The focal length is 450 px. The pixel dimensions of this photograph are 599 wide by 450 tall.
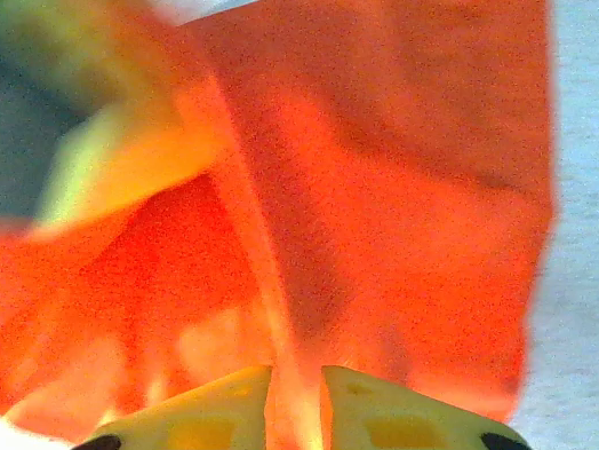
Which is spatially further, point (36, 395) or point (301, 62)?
point (301, 62)

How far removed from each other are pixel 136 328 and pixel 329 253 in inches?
5.82

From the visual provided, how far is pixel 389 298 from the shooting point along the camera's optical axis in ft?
1.021

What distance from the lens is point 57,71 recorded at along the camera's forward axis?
0.070m

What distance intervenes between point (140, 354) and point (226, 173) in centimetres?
14.8

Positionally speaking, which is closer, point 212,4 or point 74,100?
point 74,100

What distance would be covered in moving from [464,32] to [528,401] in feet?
0.960

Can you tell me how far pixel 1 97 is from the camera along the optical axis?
0.067m

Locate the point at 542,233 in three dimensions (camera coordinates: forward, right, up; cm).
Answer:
(32.0, 17.3, -0.6)

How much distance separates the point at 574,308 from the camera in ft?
0.990

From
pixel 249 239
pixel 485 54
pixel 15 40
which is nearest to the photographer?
pixel 15 40

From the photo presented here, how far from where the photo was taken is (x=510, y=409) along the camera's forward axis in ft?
0.932

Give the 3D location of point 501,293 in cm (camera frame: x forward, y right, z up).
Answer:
(30.6, 13.7, -4.7)

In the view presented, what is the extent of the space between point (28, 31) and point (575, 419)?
13.27 inches

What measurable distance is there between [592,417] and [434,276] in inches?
4.97

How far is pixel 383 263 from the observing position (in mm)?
320

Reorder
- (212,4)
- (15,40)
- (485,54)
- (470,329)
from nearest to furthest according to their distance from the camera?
(15,40), (470,329), (485,54), (212,4)

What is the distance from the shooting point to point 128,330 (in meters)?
0.317

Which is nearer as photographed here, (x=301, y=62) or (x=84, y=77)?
(x=84, y=77)

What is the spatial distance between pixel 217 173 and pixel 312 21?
0.554ft

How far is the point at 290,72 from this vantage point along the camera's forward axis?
38.0 cm

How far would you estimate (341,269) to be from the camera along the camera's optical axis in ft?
1.049

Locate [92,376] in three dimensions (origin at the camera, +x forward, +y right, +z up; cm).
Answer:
(31.1, -14.6, -10.6)
